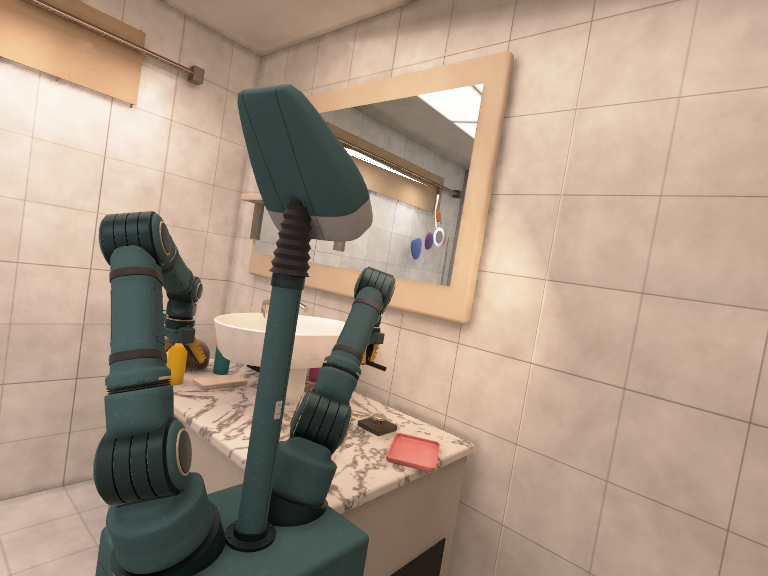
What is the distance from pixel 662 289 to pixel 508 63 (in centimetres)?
98.4

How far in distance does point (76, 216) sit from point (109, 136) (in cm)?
45.4

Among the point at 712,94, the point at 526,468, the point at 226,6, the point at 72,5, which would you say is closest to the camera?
the point at 712,94

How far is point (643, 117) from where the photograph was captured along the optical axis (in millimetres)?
1340

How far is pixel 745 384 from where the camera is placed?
1.14 meters

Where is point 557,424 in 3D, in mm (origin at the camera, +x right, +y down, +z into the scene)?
(589, 463, 1445)

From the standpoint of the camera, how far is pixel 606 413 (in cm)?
135.1

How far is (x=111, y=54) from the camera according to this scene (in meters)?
2.16

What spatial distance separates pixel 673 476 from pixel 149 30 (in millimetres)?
3059

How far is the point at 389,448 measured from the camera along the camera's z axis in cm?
139.1

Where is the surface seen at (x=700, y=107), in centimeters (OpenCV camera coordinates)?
(92.6, -52.8, 124.7)

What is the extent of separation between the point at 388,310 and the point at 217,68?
1.90 metres

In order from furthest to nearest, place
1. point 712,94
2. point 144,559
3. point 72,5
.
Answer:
point 72,5, point 712,94, point 144,559

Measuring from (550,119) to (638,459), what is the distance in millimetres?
1163

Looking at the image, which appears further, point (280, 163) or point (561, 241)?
point (561, 241)

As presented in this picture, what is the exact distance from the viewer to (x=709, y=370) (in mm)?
1192

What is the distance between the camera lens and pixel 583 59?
57.93 inches

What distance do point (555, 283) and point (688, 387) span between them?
48.4 centimetres

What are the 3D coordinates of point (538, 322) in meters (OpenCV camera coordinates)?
(0.548, 0.122, 1.510)

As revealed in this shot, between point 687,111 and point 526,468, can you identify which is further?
point 526,468

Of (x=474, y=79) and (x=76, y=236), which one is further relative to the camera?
(x=76, y=236)

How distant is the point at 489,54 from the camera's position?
1.71m

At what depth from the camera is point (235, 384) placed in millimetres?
1799
